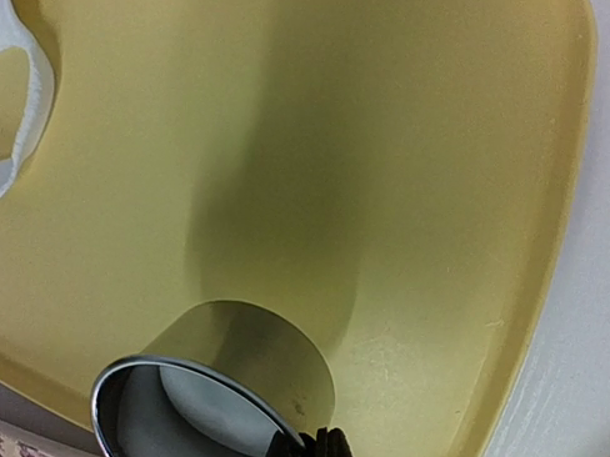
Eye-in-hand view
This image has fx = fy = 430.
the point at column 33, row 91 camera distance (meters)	0.140
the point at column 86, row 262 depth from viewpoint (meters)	0.164
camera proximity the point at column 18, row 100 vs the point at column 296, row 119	point at column 296, row 119
